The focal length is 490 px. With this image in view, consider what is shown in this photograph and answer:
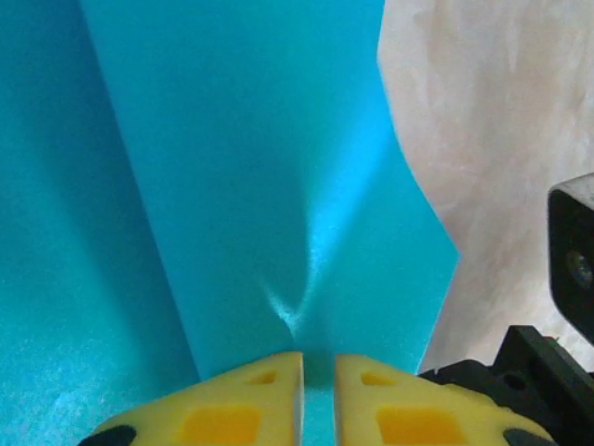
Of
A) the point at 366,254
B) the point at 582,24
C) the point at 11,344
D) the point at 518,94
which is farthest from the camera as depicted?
the point at 582,24

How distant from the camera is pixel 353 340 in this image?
0.112 metres

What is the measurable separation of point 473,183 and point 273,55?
101mm

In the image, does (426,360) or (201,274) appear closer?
(201,274)

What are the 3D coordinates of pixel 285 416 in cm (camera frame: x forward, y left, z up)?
(6.8, 0.1, -2.6)

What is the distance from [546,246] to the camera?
0.243m

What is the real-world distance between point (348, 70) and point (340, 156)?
1.8 centimetres

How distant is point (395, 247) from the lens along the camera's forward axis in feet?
0.414

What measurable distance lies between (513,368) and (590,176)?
69 millimetres

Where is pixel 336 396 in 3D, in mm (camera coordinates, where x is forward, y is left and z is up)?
(82, -7, -29)

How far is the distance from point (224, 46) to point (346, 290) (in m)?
0.060

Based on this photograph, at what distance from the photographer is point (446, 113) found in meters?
0.136

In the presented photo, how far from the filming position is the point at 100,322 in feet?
0.256

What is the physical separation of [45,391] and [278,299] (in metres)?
0.042

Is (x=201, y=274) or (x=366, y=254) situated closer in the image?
(x=201, y=274)

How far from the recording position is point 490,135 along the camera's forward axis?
0.526ft

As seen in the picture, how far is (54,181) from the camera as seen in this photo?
2.64 inches

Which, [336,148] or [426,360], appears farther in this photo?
[426,360]

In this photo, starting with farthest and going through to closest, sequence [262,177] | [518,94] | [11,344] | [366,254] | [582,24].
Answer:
[582,24] → [518,94] → [366,254] → [262,177] → [11,344]

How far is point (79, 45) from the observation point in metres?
0.064

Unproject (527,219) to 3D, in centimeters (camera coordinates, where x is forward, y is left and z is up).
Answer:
(21.1, -10.1, 0.1)

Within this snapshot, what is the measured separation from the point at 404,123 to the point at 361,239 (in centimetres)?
3.3

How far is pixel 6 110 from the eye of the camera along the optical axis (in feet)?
0.200
